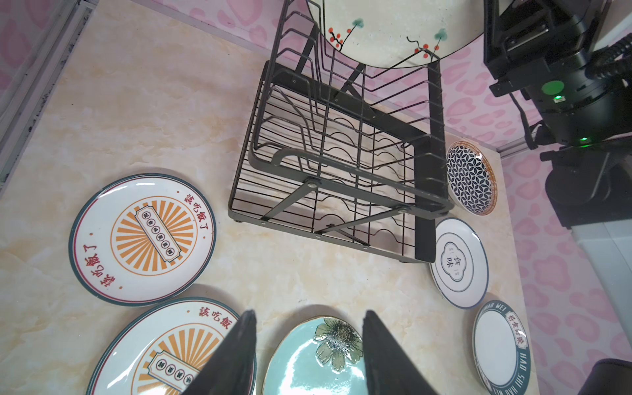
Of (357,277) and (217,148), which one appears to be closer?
(217,148)

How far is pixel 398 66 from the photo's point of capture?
0.970 ft

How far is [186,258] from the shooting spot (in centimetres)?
34.4

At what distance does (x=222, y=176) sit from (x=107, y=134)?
180 mm

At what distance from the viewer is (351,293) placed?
0.434 metres

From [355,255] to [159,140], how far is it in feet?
1.354

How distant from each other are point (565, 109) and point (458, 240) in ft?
1.346

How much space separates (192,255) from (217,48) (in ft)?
1.266

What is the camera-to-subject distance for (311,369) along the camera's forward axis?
37.3 centimetres

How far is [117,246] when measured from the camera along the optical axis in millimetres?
316

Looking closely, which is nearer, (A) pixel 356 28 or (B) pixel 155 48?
(A) pixel 356 28

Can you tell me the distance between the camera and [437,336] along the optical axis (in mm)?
485

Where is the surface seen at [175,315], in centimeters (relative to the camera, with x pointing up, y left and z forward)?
(-16.0, 19.0, 31.7)

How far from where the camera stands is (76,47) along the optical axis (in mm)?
362

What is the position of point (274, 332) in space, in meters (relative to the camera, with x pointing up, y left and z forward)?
(-0.212, 0.056, 0.368)

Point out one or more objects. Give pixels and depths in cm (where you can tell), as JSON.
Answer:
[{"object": "white cloud-outline plate", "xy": [458, 262], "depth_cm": 55.1}, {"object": "black wire dish rack", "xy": [342, 164]}]

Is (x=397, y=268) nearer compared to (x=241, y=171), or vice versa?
(x=241, y=171)

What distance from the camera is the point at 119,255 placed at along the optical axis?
31.5cm
